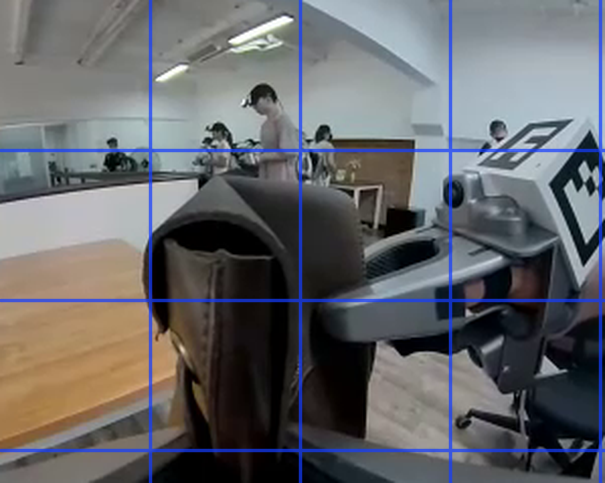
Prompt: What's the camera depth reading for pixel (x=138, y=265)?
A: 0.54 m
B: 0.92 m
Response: B: 0.92 m

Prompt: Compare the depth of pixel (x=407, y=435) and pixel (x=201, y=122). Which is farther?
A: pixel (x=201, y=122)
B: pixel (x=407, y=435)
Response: A: pixel (x=201, y=122)

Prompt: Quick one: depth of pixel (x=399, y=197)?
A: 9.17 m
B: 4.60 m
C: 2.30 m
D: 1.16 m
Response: B: 4.60 m

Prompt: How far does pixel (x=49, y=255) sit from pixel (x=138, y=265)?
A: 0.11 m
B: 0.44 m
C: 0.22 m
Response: B: 0.44 m

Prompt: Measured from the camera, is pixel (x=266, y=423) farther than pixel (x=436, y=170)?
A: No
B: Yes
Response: A: No

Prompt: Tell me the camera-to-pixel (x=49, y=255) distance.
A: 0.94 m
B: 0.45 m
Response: A: 0.94 m

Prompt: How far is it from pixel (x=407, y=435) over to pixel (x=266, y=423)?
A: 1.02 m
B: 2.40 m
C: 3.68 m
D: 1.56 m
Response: D: 1.56 m

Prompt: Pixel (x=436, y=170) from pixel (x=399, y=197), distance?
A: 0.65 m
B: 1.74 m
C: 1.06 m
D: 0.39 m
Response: A: 0.65 m

